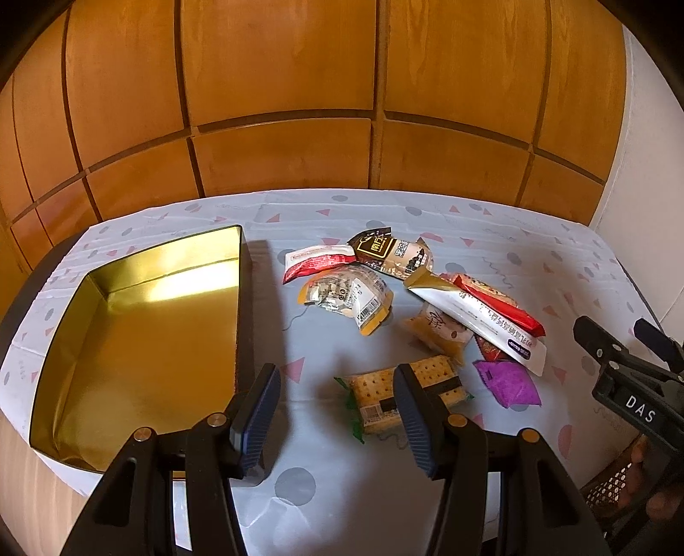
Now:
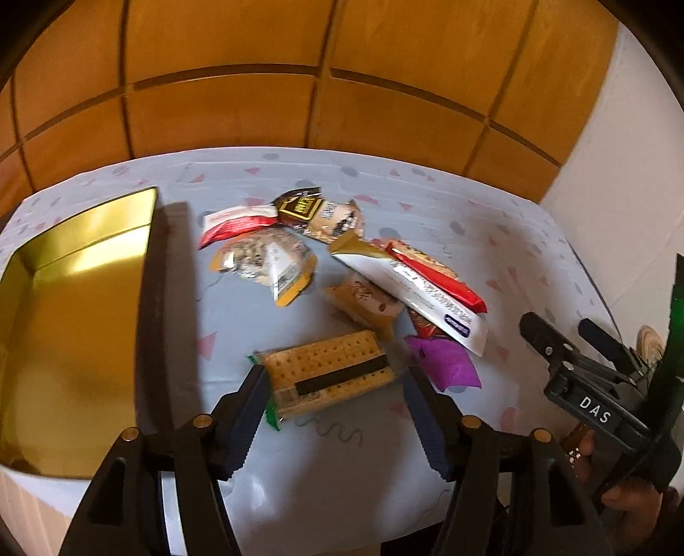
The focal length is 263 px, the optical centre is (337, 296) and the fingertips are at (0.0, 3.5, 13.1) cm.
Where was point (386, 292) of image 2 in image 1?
[457, 321]
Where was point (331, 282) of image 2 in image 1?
[408, 314]
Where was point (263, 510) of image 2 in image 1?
[339, 517]
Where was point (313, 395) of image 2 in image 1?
[395, 411]
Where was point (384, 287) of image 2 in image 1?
[454, 316]
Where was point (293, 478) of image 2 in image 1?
[369, 487]
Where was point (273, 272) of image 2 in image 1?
[357, 305]
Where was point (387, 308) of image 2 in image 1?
[458, 335]
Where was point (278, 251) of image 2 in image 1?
[361, 286]
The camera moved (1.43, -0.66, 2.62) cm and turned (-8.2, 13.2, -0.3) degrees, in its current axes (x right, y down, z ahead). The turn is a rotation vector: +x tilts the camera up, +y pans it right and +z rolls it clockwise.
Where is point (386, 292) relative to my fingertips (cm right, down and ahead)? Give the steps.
Match in image 1: (457, 321)
Lens distortion: small
With the camera's turn undone = (457, 321) rotated by (8.2, -13.2, 0.3) degrees = (389, 283)
Disparity in y = 283 - 292 = -9 px, too small to triangulate
Depth by eye ≈ 21.3 cm
Right of the camera = (x - centre x) * depth / focal length = (386 - 337) * 21.3 / 263 = 4.0 cm
Down from the camera = (y - centre y) * depth / focal length = (292 - 296) * 21.3 / 263 = -0.3 cm
From the fingertips = (right, down, depth) - fingertips = (4.0, -0.3, 21.3) - (0.0, 3.5, 13.1) = (4.0, -3.8, 8.2) cm
Between the fingers? no
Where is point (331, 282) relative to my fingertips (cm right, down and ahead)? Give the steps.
Match in image 1: (408, 314)
Lens distortion: too large to triangulate
Depth by eye ≈ 22.9 cm
Right of the camera = (x - centre x) * depth / focal length = (331 - 337) * 22.9 / 263 = -0.5 cm
Down from the camera = (y - centre y) * depth / focal length = (282 - 296) * 22.9 / 263 = -1.2 cm
From the fingertips = (right, down, depth) - fingertips = (-0.5, -1.2, 22.9) - (0.0, 3.5, 13.1) = (-0.5, -4.7, 9.8) cm
Between the fingers? no
